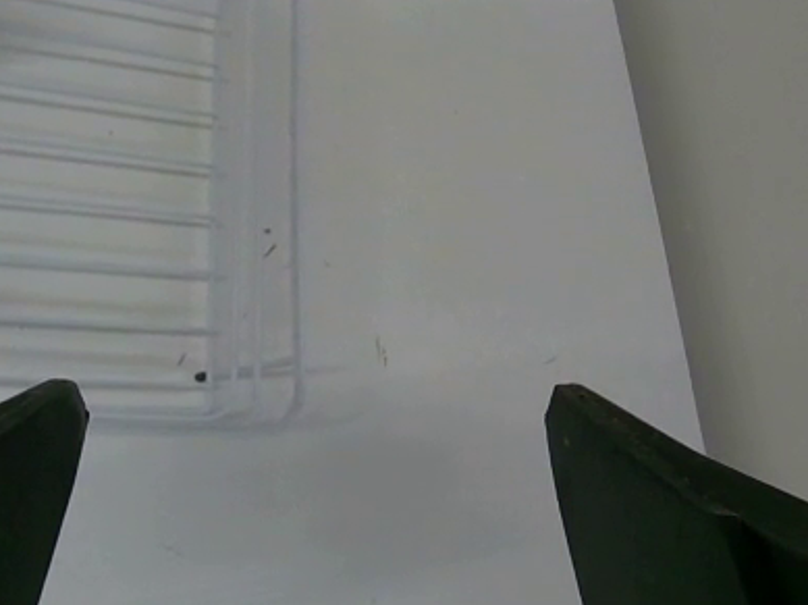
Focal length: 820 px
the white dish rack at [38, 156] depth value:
0.428 meters
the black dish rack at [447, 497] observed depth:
can't see any black dish rack
